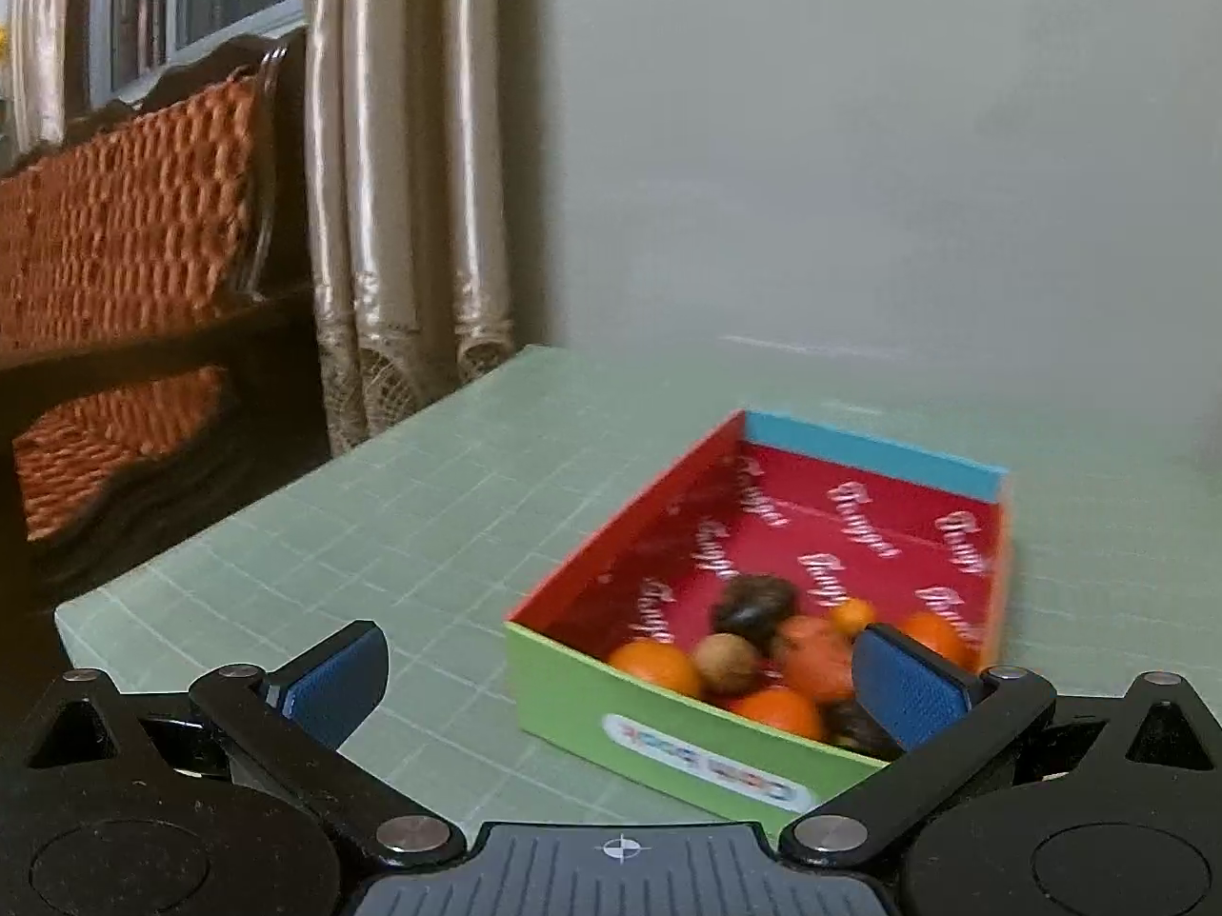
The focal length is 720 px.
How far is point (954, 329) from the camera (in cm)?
58.6
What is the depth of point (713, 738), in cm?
21.5
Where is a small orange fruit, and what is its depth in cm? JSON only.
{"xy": [668, 661], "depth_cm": 26.3}
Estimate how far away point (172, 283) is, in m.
0.777
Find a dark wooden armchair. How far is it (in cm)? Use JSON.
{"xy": [128, 381], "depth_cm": 55.5}
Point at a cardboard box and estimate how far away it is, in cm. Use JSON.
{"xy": [900, 527], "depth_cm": 39.9}
